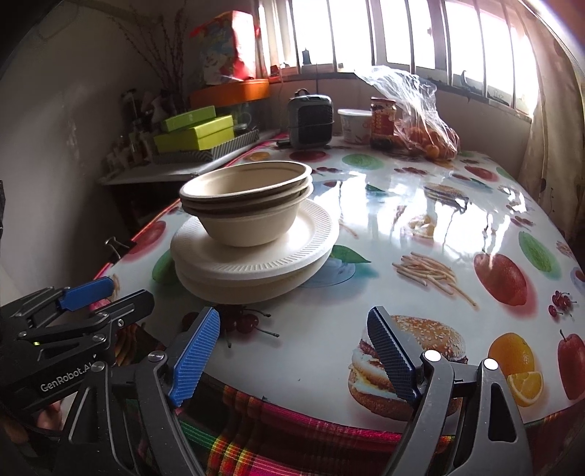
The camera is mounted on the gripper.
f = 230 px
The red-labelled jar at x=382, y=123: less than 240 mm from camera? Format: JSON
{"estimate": false}

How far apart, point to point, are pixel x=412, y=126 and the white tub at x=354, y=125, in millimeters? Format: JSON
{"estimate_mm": 155}

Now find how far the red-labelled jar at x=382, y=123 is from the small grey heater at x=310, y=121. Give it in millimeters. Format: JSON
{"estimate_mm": 176}

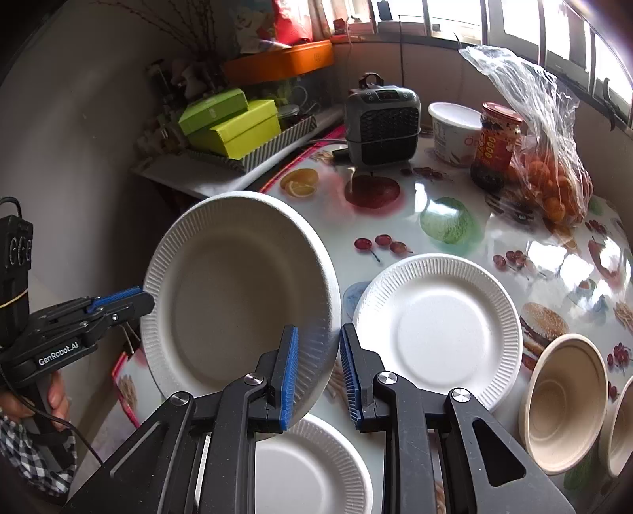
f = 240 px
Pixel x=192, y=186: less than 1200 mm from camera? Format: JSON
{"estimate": true}

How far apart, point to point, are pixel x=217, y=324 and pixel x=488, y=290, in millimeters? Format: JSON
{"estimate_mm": 255}

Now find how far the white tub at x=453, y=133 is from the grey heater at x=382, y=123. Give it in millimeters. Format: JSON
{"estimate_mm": 128}

